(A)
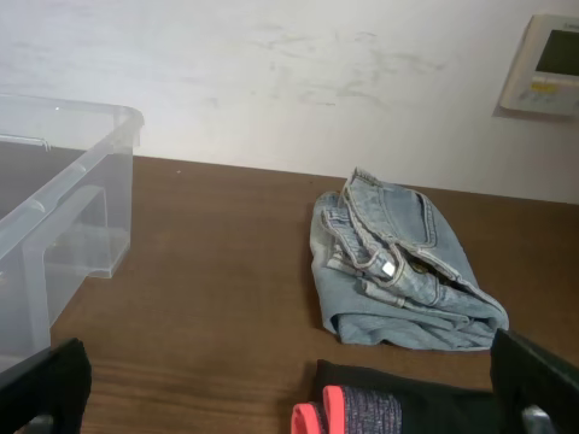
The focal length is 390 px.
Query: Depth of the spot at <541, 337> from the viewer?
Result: Estimated at 372 mm.
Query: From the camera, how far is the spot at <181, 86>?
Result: Approximately 561 mm.
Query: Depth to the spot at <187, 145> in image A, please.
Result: About 605 mm.
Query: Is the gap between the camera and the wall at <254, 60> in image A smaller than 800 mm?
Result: yes
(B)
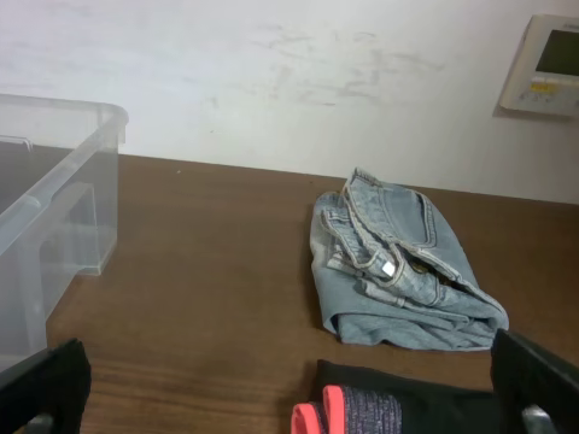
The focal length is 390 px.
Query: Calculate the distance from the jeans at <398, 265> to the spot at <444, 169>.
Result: 336 mm
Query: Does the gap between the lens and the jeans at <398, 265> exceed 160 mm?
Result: yes
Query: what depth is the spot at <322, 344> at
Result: Looks like 325 mm.
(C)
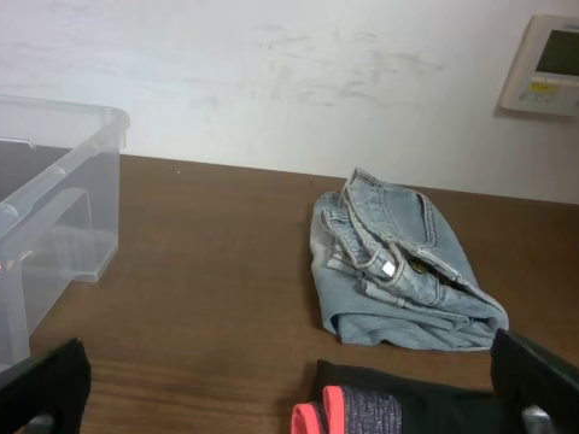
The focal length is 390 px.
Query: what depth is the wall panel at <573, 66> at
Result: Somewhere near 545 mm.
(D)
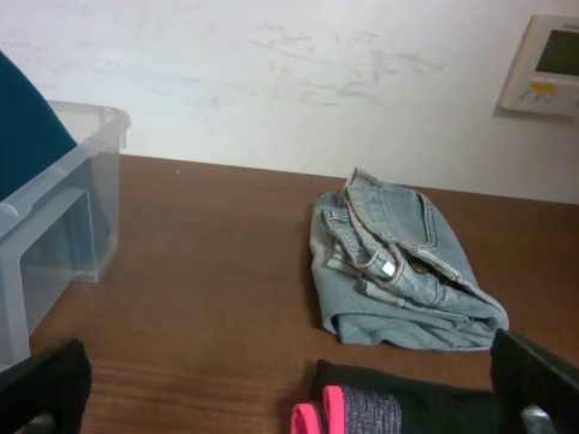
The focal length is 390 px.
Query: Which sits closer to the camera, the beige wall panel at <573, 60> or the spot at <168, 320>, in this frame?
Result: It's the spot at <168, 320>.
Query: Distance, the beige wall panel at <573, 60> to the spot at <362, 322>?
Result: I get 495 mm.
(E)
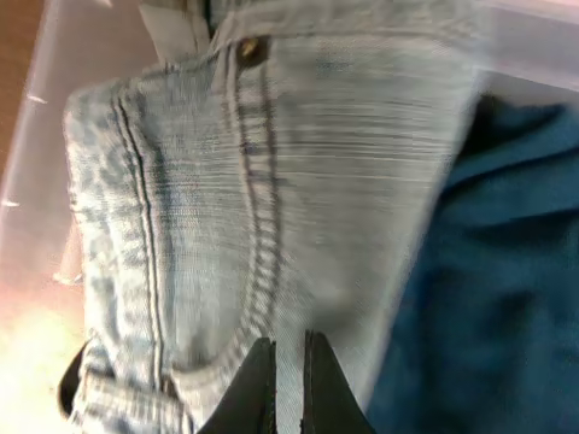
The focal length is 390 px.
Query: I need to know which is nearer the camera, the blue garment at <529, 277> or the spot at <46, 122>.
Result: The blue garment at <529, 277>, it seems.
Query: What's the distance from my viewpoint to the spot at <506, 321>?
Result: 190 mm from the camera.
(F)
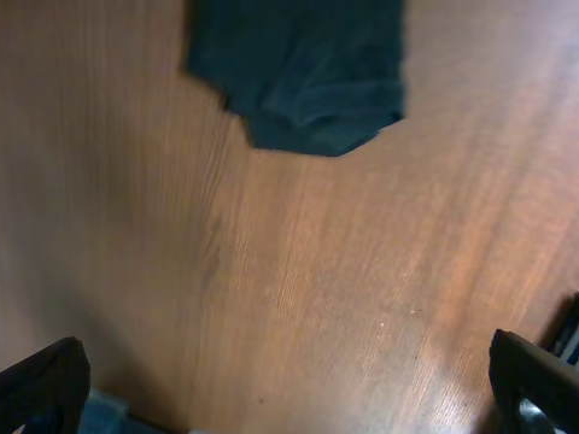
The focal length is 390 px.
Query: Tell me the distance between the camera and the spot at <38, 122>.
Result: Looks like 408 mm.
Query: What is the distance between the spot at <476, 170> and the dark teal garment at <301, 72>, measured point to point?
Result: ~159 mm
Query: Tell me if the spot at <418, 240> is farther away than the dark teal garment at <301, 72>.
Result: yes
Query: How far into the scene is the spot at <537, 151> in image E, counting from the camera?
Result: Looks like 178 mm.
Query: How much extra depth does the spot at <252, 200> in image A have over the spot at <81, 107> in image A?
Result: Around 182 mm deeper.
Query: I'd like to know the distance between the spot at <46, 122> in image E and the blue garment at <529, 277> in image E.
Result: approx 372 mm
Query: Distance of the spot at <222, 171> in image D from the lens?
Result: About 591 mm.
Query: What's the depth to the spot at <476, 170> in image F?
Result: 319 mm from the camera.
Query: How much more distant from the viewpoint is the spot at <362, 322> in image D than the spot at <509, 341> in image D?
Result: About 236 mm.
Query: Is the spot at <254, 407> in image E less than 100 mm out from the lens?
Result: yes
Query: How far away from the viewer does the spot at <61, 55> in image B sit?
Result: The depth is 535 mm.
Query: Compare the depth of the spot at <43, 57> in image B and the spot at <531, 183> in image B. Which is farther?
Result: The spot at <531, 183> in image B is further away.
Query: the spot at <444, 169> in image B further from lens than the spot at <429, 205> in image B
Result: yes
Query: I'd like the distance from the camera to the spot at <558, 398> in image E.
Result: The depth is 181 mm.
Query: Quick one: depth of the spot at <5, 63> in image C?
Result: The camera is 535 mm from the spot at <5, 63> in image C.
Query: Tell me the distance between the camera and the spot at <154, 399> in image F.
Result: 522 mm.
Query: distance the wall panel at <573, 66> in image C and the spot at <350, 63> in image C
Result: Looks like 304 mm.
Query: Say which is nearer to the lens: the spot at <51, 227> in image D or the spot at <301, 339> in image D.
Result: The spot at <51, 227> in image D is the nearer one.
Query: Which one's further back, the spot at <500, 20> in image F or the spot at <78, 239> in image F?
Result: The spot at <78, 239> in image F is more distant.
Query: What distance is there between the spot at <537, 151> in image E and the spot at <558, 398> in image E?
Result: Straight line: 112 mm.
